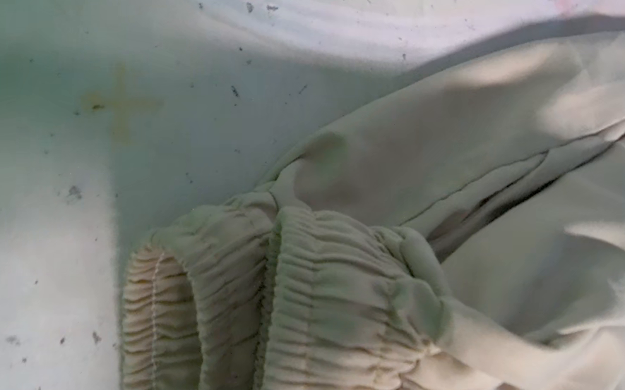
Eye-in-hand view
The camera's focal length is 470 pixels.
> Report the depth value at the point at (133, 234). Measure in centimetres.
Somewhere near 15.5 centimetres.
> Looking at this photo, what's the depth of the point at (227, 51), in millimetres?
I'd estimate 165 millimetres.
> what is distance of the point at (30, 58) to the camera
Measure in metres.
Roughly 0.134 metres.
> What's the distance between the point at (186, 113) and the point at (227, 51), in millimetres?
26 millimetres
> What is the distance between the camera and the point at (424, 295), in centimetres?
Depth: 11.7 centimetres.
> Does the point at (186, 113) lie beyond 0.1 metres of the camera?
Yes.
